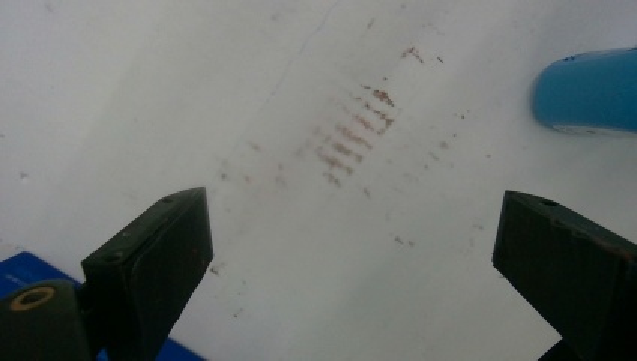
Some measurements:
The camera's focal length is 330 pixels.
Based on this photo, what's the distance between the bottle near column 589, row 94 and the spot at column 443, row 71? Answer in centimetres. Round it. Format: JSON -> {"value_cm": 8}
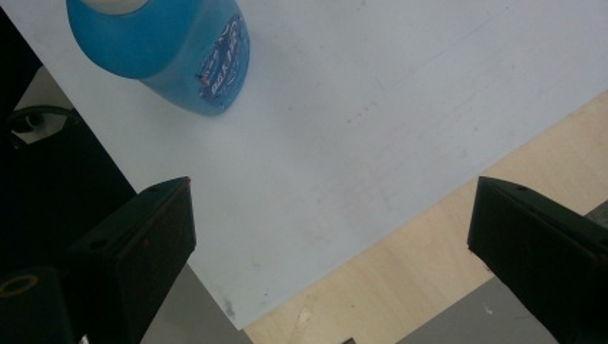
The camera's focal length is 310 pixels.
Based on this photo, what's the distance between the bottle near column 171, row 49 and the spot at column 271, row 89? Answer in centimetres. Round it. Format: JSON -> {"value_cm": 15}
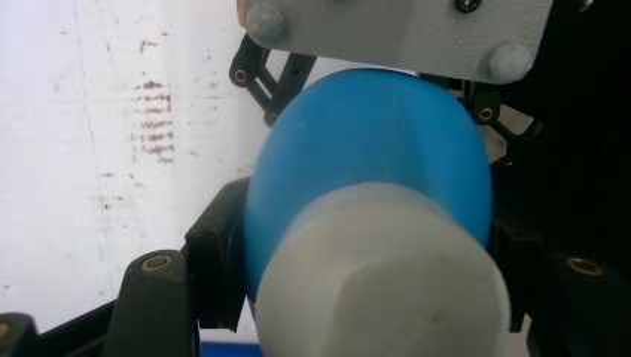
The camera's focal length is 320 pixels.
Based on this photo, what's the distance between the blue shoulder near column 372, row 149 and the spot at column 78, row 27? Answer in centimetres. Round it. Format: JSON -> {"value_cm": 32}
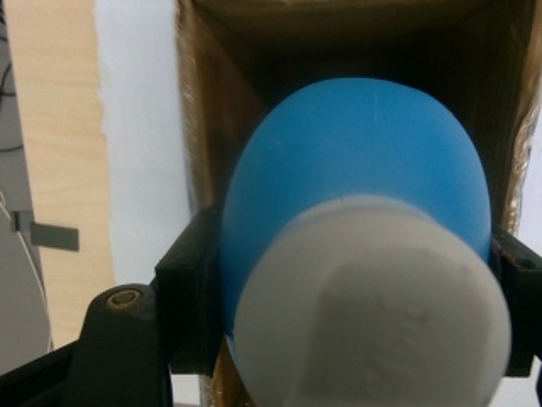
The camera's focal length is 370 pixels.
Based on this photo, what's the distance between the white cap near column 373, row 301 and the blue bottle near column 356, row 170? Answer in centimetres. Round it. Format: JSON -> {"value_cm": 3}
